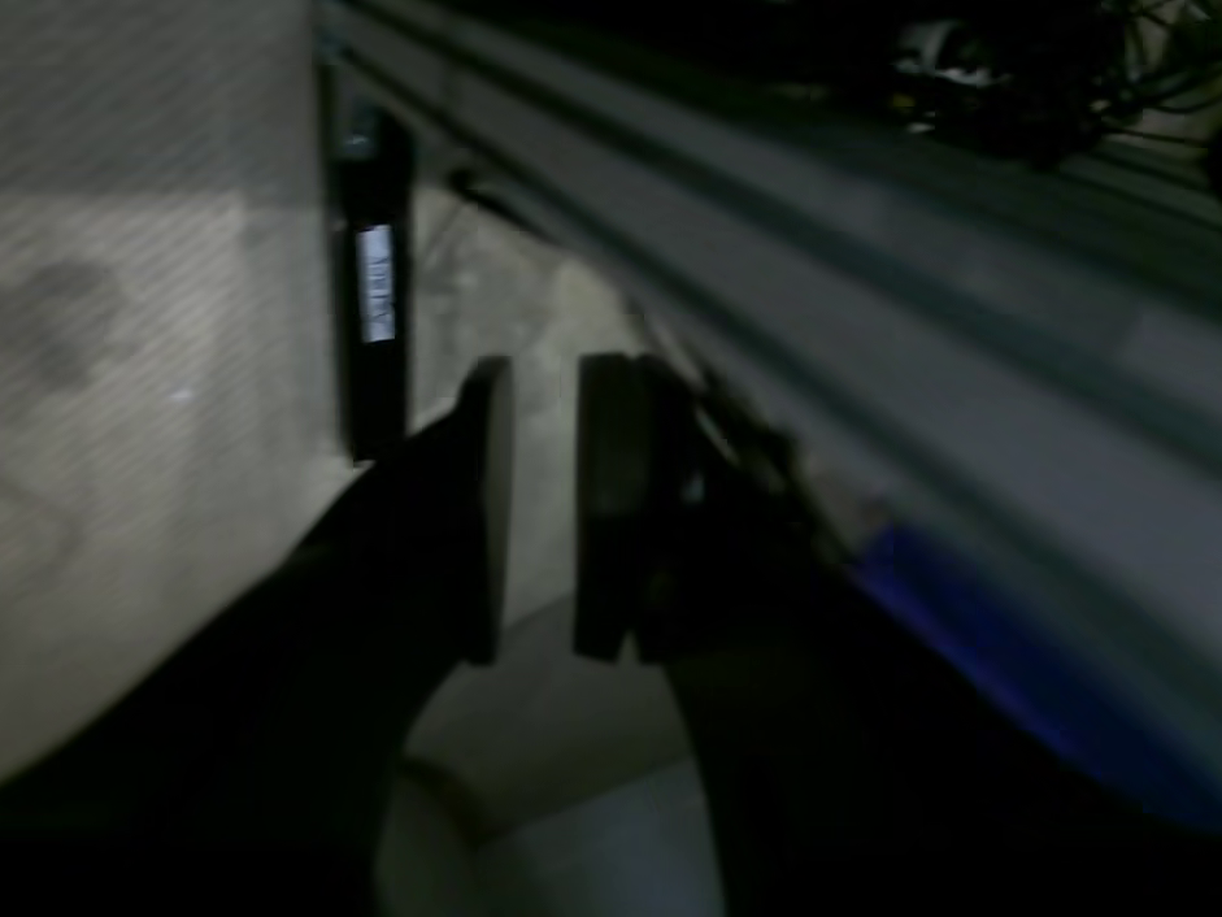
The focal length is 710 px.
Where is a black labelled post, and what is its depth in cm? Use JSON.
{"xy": [375, 294], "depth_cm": 56.6}
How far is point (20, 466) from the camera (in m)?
0.562
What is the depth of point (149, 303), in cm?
54.4
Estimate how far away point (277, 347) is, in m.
0.604
